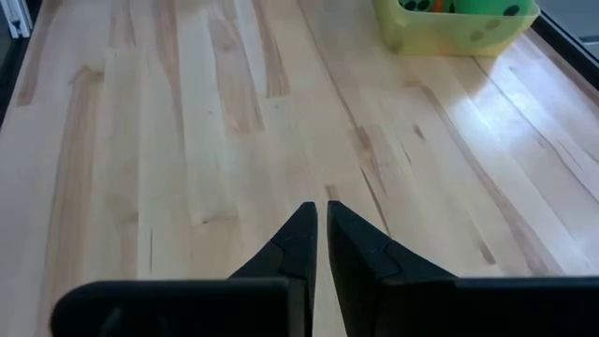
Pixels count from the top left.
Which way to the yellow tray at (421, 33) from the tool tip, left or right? right
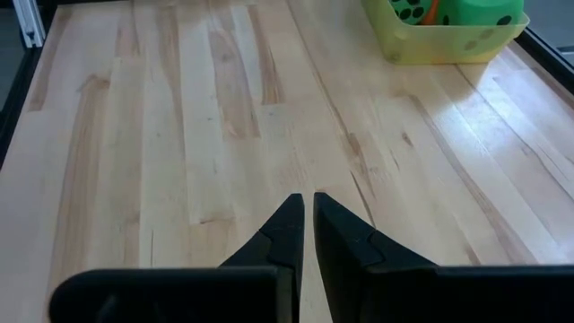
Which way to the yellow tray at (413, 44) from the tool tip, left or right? right
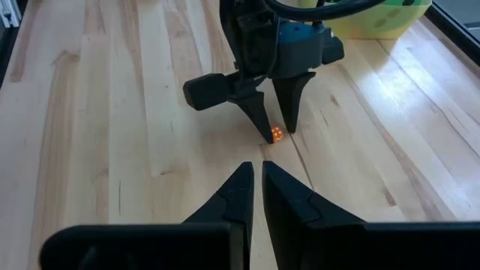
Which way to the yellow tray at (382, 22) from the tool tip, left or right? right
